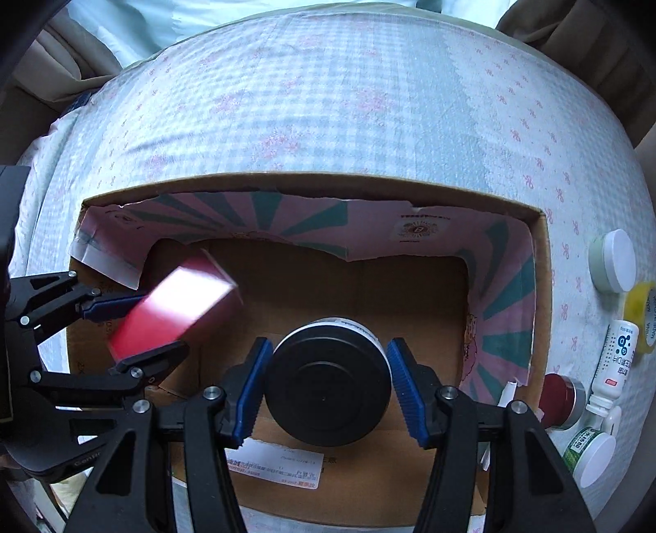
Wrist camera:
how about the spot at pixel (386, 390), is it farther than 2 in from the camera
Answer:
Yes.
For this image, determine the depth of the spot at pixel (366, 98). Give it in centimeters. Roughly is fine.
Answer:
~21 cm.
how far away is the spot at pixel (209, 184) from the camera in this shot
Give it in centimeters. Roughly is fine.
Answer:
~11 cm.
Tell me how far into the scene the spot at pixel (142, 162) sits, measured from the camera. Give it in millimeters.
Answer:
~241 mm.
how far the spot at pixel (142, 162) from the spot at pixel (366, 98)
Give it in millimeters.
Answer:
~292 mm.
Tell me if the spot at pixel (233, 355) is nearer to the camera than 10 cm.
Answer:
No.
